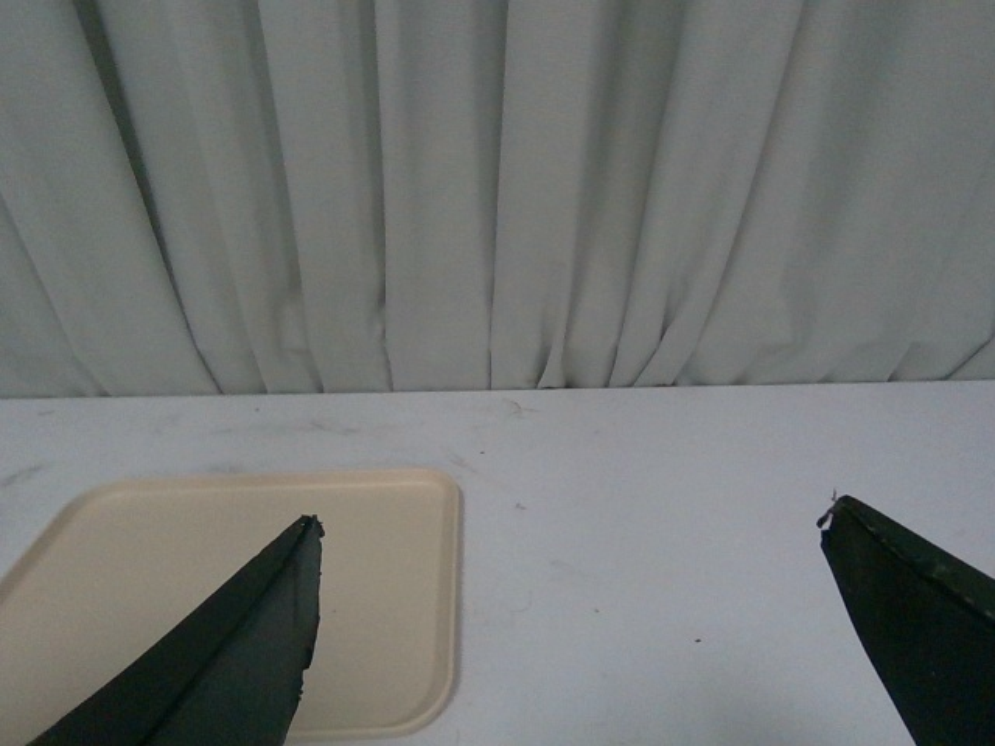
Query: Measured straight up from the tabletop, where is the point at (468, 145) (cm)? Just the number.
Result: 24.9
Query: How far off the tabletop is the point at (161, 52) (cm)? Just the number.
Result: 31.8
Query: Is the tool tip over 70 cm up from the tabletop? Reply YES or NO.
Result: NO
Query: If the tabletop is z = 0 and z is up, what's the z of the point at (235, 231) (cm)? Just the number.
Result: 18.5
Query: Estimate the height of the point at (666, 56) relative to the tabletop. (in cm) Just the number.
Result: 31.2
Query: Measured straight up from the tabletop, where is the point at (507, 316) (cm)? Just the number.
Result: 9.5
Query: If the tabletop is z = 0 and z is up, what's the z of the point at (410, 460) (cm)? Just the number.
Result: 0.0
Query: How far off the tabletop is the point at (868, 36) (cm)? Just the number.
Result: 32.4
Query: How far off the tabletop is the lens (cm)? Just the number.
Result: 33.6
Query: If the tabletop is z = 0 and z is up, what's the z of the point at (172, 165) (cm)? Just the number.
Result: 23.7
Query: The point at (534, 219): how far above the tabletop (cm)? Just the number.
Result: 19.2
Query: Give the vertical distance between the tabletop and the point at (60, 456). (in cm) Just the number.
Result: 0.0
